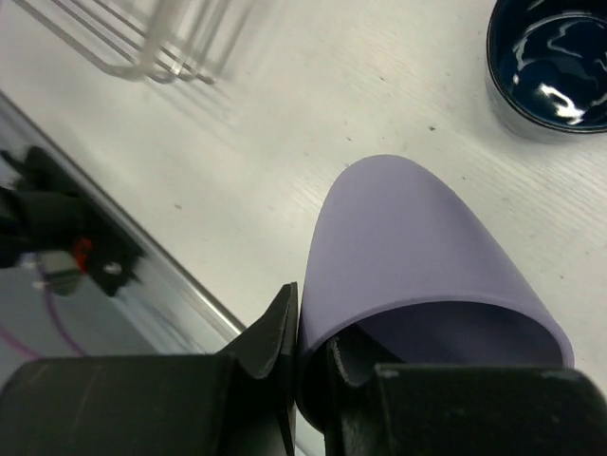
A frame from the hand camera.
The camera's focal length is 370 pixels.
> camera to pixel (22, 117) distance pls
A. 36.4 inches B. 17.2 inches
B
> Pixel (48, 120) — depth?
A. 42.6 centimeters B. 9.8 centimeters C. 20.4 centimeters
A
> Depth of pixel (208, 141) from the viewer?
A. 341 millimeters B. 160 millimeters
A
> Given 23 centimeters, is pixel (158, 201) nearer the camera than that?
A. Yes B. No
B
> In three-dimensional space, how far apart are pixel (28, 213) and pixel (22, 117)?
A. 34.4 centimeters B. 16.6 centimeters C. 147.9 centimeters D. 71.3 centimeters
B
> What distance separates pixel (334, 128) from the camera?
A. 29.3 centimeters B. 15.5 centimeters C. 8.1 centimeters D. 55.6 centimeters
A
